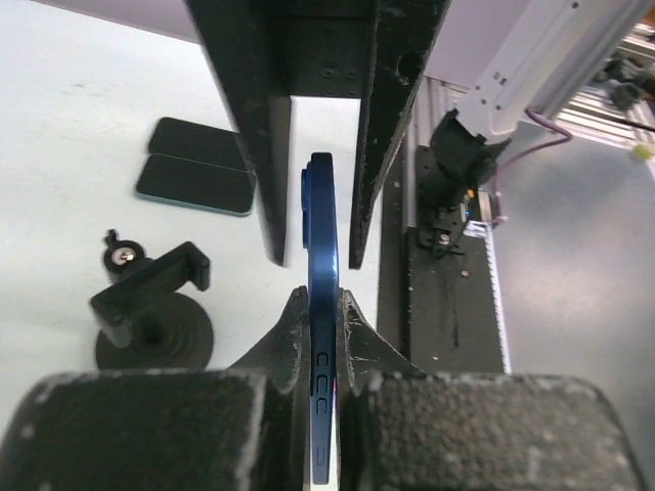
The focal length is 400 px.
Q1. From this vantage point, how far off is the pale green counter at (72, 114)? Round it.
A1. 55 centimeters

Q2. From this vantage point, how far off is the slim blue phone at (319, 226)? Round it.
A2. 12 centimeters

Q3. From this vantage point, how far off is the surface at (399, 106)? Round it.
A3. 13 centimeters

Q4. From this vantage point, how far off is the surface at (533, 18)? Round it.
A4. 38 centimeters

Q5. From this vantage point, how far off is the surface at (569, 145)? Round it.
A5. 79 centimeters

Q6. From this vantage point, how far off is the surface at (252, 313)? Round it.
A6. 45 centimeters

